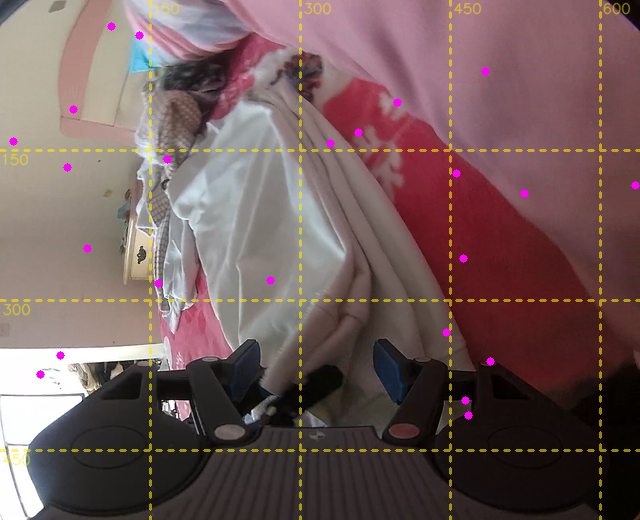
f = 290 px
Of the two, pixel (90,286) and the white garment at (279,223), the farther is pixel (90,286).
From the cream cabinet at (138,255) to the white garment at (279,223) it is 57 inches.
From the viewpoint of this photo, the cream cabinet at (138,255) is 55 inches away.
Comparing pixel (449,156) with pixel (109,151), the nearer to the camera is pixel (449,156).
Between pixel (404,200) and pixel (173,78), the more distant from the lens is pixel (173,78).
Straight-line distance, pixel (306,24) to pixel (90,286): 78 inches.
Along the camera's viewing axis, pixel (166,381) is 3 inches out.
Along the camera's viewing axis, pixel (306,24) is 3 inches out.
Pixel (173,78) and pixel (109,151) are 42 inches apart.
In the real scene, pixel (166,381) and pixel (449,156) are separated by 7 inches, point to point.
